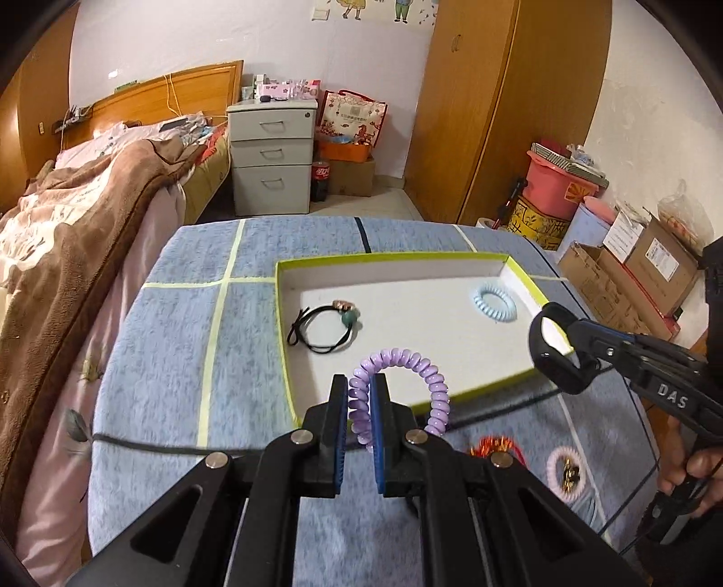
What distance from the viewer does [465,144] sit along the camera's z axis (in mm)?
931

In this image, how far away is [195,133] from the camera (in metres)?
0.976

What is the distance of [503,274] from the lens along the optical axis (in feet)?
1.066

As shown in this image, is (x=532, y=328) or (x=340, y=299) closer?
(x=532, y=328)

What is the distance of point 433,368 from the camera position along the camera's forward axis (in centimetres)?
13.3

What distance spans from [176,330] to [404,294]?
222 mm

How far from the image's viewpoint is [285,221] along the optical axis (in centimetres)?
34.5

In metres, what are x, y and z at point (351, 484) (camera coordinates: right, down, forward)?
(-0.004, 0.111, 0.154)

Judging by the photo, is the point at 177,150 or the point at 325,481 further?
the point at 177,150

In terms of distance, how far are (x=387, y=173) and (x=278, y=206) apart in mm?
821

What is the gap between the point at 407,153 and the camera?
5.209ft

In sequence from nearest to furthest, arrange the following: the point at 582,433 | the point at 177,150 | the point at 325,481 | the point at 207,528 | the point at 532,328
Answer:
the point at 207,528
the point at 325,481
the point at 532,328
the point at 582,433
the point at 177,150

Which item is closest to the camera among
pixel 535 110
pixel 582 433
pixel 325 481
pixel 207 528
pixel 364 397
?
pixel 207 528

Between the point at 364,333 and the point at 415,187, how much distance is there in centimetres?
153.6

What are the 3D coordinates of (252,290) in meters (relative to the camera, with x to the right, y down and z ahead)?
(-0.102, -0.020, 0.257)

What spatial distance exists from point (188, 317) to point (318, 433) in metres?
0.204

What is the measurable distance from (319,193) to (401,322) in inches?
53.84

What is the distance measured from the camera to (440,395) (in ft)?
0.414

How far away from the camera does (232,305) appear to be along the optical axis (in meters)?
0.241

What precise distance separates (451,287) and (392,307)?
0.082 m

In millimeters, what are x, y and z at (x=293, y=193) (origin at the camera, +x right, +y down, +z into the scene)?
(-314, -578, 1259)

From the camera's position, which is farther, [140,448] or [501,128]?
[501,128]

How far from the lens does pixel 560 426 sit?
7.57 inches
